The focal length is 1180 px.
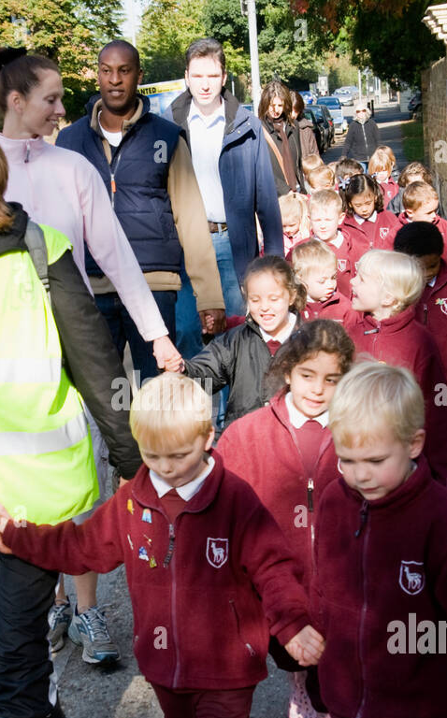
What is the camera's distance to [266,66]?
64312 mm

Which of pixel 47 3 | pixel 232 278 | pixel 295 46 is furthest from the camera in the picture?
pixel 295 46

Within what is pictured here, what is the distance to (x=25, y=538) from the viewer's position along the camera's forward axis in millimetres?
3119

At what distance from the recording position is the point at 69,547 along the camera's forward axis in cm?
317

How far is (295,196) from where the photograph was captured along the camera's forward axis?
314 inches

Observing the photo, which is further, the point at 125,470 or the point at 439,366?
the point at 439,366

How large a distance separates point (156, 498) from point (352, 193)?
5.55 meters

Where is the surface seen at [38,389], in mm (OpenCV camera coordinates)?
(-491, 81, 3127)

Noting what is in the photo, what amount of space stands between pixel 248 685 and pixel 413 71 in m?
34.9

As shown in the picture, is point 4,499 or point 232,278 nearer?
point 4,499

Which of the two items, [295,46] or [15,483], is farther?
[295,46]

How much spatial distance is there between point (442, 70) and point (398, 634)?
1471 cm

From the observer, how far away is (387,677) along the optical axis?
9.12 feet

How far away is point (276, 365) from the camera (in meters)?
3.73

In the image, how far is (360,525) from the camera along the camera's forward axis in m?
2.86

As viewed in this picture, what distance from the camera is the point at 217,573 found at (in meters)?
3.11

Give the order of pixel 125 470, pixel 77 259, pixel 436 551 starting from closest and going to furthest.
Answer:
pixel 436 551 → pixel 125 470 → pixel 77 259

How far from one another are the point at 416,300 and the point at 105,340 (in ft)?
6.15

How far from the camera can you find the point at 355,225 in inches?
325

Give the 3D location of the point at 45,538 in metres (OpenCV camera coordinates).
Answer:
(-0.48, 0.48, 3.14)

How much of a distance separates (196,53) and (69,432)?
3.55 meters

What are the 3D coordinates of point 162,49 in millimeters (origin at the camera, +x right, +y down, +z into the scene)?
(-2646, -13217, 51482)

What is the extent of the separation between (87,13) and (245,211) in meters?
30.9
